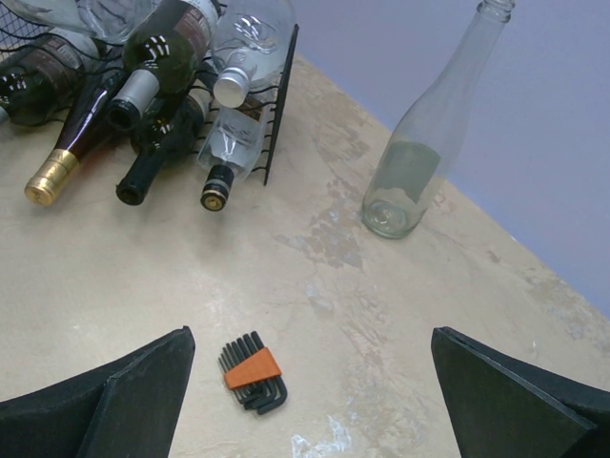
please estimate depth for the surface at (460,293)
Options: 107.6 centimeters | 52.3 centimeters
52.3 centimeters
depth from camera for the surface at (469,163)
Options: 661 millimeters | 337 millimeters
661 millimeters
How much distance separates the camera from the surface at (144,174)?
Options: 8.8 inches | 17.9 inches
17.9 inches
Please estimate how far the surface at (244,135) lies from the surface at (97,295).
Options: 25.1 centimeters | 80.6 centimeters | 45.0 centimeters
25.1 centimeters
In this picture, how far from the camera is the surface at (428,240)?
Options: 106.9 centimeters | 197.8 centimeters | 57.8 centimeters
57.8 centimeters
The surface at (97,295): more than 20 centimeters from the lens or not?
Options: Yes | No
Yes
